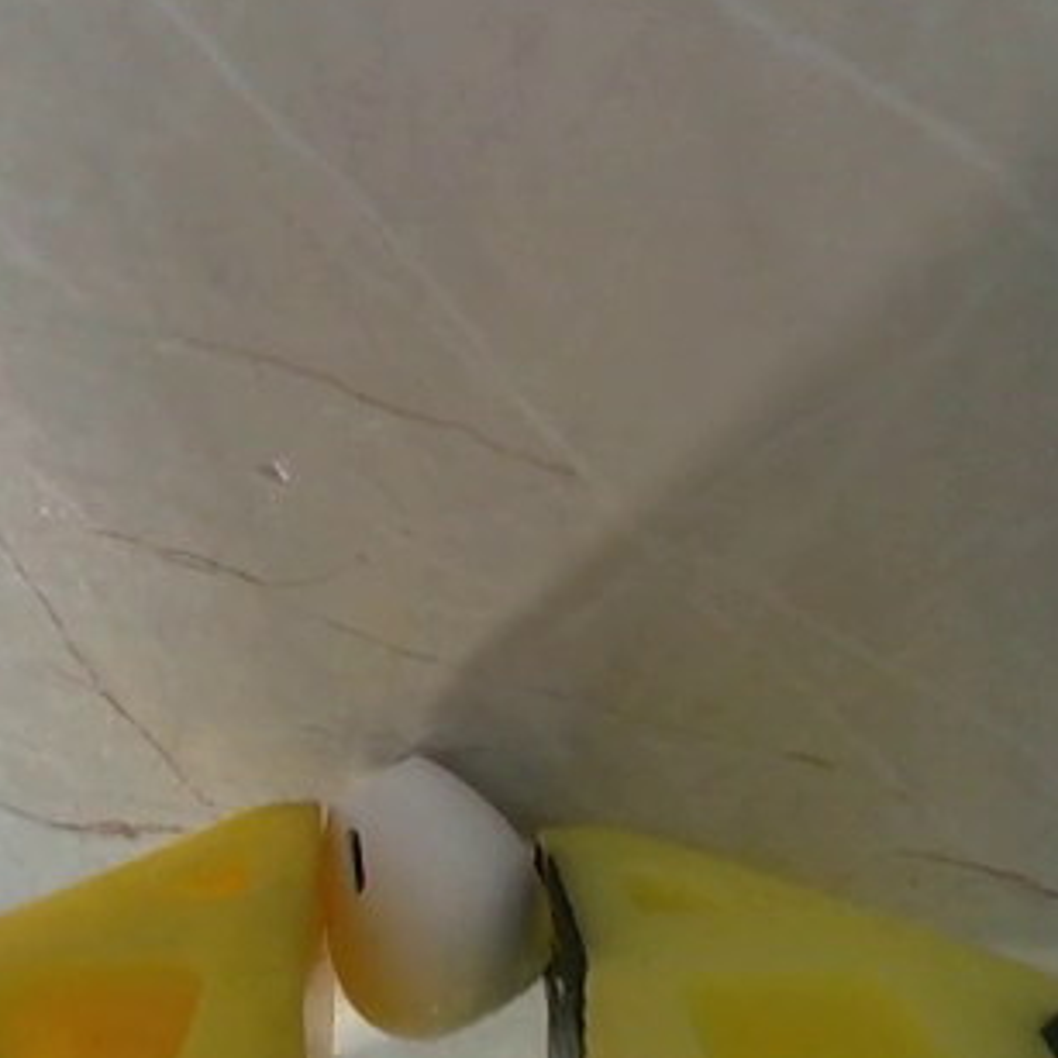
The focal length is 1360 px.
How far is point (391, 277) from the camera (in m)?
0.071
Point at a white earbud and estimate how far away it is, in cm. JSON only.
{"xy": [432, 901], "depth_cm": 8.2}
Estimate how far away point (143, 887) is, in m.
0.078
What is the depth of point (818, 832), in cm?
8.2
